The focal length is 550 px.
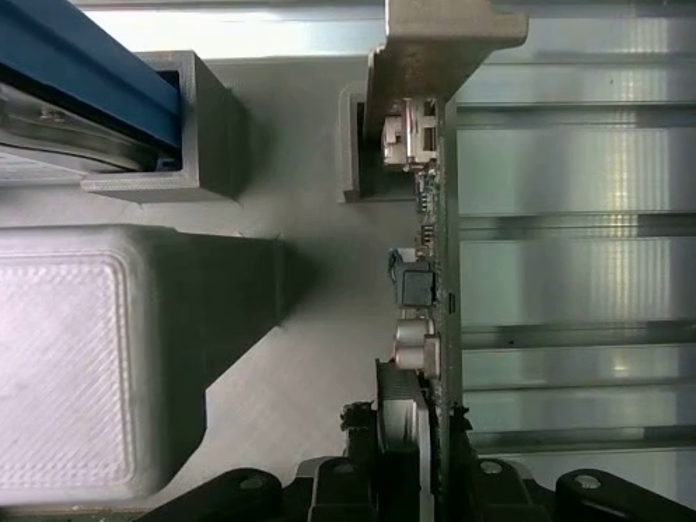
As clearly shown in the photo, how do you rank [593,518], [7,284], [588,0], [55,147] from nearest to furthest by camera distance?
[7,284] < [593,518] < [55,147] < [588,0]

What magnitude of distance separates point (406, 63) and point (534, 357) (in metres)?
0.143

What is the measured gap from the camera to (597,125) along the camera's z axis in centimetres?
19.2

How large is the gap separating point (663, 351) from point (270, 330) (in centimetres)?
14.2

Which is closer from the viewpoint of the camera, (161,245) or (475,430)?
(161,245)

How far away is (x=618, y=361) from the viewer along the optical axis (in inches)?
7.69

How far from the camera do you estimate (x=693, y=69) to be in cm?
18.8

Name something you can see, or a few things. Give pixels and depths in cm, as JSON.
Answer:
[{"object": "gpu", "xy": [439, 273], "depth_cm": 12.5}, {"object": "silver bracket", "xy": [429, 23], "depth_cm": 7.1}]

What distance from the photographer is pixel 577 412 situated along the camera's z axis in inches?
7.77

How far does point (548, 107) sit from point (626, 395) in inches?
4.28

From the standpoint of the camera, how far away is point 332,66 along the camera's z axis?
19.3 centimetres

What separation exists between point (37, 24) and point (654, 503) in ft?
0.426

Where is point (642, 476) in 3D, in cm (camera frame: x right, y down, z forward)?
(10.9, 8.0, 19.6)

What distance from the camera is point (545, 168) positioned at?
0.194 meters

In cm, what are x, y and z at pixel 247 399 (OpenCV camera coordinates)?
(-3.6, 4.9, 19.8)

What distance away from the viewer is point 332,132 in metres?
0.193

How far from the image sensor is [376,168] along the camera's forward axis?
0.185 metres

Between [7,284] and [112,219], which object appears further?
[112,219]
